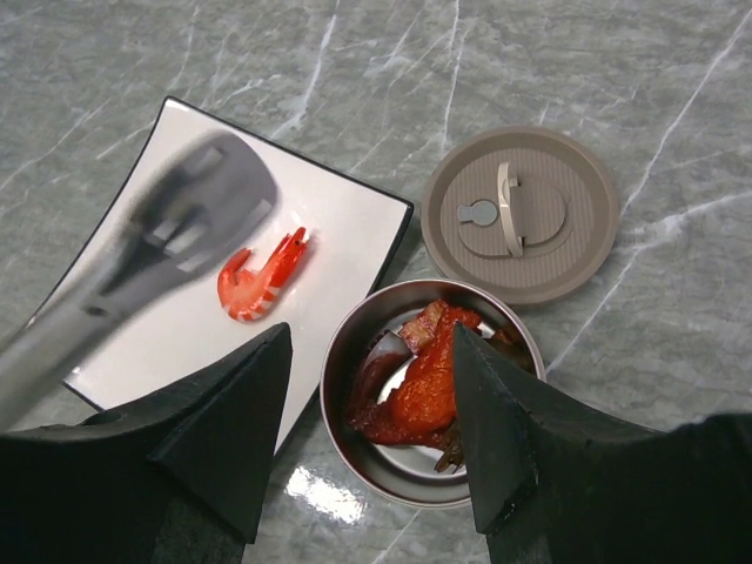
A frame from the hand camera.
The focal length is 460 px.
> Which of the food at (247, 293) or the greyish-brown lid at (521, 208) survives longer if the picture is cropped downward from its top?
the food
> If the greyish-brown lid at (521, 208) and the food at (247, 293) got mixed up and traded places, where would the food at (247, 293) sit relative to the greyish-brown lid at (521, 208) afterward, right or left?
right
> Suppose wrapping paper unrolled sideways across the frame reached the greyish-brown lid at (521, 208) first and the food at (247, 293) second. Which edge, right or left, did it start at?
right
